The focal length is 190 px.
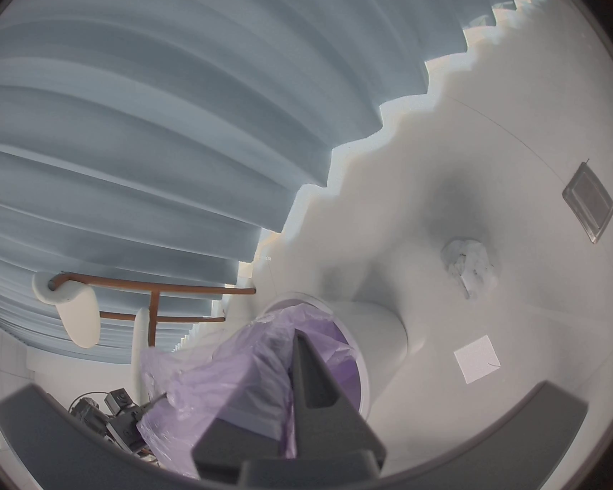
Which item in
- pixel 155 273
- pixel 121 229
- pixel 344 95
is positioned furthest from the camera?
pixel 155 273

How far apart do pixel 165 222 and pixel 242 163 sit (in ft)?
1.01

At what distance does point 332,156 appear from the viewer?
1.860 ft

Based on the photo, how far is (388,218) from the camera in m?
0.43

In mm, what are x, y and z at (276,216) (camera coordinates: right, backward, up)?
(-100, -606, 96)

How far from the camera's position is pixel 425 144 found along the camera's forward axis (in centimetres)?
38.1

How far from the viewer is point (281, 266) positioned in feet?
2.19

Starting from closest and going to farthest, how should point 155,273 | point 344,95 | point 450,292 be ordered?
point 450,292 → point 344,95 → point 155,273

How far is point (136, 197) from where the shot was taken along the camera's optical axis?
41.2 centimetres

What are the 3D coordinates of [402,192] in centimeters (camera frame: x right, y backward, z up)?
(23.2, -41.1, 12.3)

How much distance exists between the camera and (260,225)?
58.4 centimetres

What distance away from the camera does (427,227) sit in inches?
14.14

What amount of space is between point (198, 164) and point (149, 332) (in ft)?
1.67

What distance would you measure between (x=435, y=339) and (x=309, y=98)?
58.3cm

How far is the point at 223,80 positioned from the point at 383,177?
442 mm

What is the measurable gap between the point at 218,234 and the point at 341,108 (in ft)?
1.80

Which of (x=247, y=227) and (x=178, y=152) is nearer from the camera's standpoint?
(x=178, y=152)

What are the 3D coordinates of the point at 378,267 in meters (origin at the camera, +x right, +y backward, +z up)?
(0.168, -0.422, -0.053)

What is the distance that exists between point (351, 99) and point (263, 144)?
229 mm

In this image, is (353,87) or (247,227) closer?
(353,87)

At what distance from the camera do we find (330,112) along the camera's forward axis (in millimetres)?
406

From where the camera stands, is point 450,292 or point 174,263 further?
point 174,263

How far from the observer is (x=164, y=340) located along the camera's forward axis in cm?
136.3
